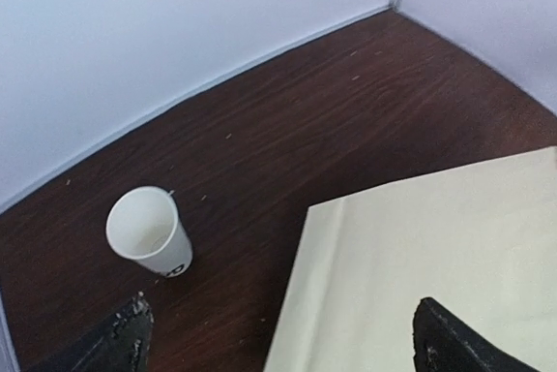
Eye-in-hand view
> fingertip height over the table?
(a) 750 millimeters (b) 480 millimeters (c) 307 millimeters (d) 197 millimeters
(c)
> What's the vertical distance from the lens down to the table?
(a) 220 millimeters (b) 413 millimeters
(b)
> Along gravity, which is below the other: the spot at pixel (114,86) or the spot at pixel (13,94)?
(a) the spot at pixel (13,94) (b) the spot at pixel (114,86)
(b)
